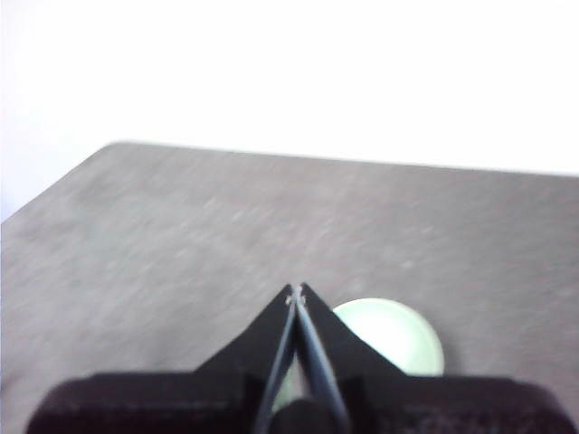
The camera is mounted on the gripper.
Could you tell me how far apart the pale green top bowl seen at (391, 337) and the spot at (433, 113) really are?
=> 16.5 inches.
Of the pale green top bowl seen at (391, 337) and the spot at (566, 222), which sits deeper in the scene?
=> The spot at (566, 222).
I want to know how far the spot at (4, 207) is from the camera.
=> 50.0 inches.
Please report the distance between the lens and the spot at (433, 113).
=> 28.6 inches.
